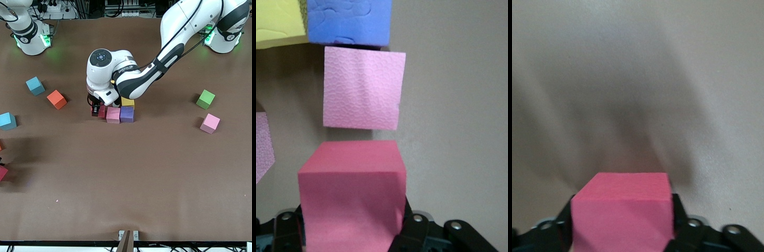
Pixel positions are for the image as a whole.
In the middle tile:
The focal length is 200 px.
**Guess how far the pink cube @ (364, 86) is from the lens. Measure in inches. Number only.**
6.1

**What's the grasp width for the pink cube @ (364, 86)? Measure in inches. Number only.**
2.3

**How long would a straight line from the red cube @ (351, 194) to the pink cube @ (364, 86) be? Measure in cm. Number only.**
8.1

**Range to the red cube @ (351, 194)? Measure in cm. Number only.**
11.0

